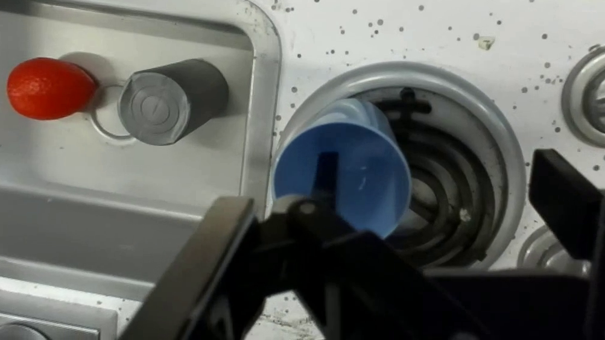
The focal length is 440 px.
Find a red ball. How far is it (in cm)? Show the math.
Location: (51, 88)
Edge pixels: (46, 120), (56, 59)
Apparent size = sqrt((56 - 46)^2 + (120 - 59)^2) = 62 px
True size ≈ 3.9 cm
Distance = focal length * true size / apparent size = 440 * 3.9 / 62 = 27.7 cm
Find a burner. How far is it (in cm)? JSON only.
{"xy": [512, 178], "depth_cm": 21.8}
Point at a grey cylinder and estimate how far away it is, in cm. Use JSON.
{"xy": [174, 101], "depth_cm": 24.1}
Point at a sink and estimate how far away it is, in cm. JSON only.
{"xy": [267, 87], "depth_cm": 22.7}
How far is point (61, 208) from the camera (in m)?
0.32
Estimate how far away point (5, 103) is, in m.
0.32
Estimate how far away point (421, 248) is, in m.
0.22
